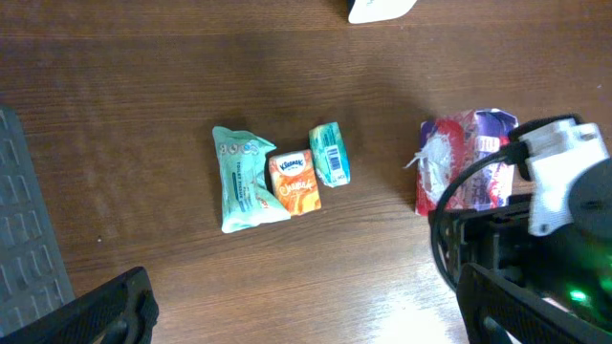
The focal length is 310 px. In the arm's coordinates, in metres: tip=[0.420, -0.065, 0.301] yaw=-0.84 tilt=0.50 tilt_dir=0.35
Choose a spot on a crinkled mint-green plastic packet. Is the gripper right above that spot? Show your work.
Crinkled mint-green plastic packet: pixel (251, 206)
Going straight down, the gripper lands at: (259, 202)
Offset right in the picture: about -0.009 m
Offset up in the picture: about -0.005 m
Picture right, in the arm's axes = (cos(yaw), sin(yaw)) = (cos(-0.84), sin(-0.84)) = (0.667, -0.745)
Picture up, in the arm's axes = (-sin(yaw), cos(yaw)) = (0.745, 0.667)
Move = offset right * picture right + offset up * picture up = -0.009 * (0.667, -0.745) + (-0.005) * (0.745, 0.667) = (-0.010, 0.003) m
Goal = tip + move = (0.420, -0.065) + (-0.010, 0.003) = (0.410, -0.062) m
Length of the move = sqrt((-0.010)^2 + 0.003^2) = 0.010 m
Lined up (within 0.02 m)? 0.010 < 0.02, so yes
